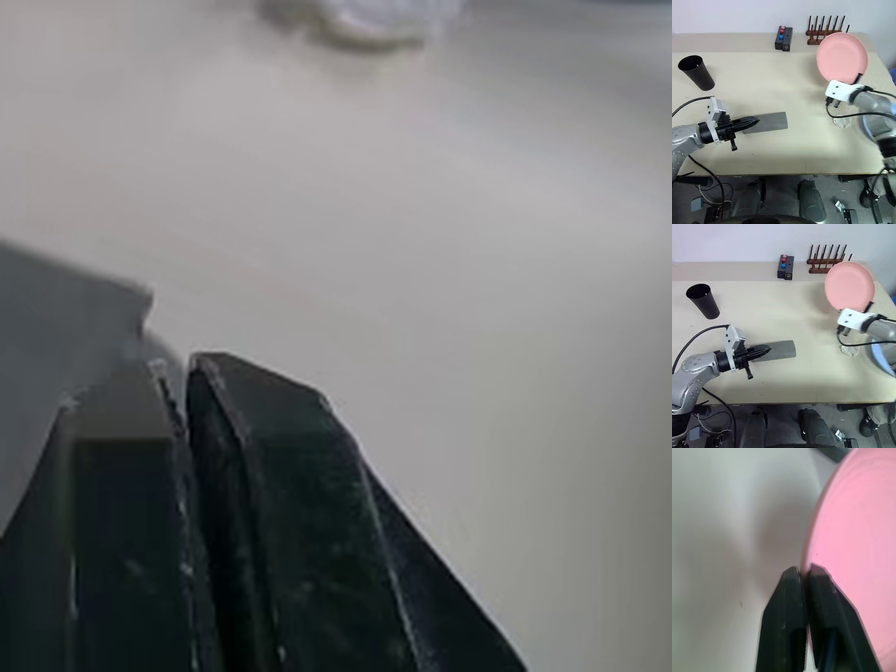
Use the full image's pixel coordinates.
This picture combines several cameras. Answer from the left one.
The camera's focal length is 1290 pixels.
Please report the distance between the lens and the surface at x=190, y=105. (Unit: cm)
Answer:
32.1 cm
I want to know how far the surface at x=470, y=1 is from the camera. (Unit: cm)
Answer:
40.8 cm
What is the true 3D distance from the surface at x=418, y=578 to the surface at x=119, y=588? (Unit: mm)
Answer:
17 mm
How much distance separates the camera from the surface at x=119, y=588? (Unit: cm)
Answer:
6.5 cm
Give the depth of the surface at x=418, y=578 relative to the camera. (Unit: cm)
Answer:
7.2 cm
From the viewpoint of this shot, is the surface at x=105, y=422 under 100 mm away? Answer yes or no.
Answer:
Yes
